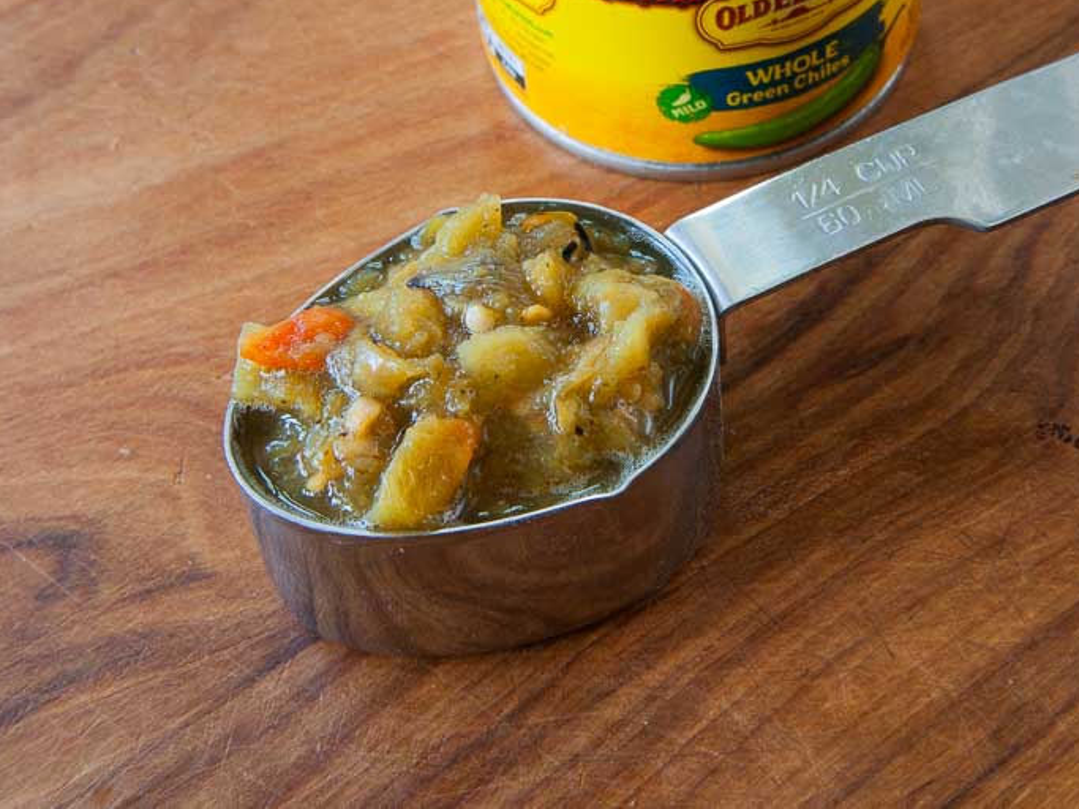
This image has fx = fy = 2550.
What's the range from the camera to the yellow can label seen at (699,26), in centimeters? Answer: ~34.0 cm
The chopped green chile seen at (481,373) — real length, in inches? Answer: ~2.2 in
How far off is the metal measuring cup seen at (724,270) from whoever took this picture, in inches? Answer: ~12.9 in
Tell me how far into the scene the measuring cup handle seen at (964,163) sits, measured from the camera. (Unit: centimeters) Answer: ~33.3 cm
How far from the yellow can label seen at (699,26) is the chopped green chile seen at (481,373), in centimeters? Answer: ~6.1 cm
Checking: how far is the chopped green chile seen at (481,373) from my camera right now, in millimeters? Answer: ~307 mm
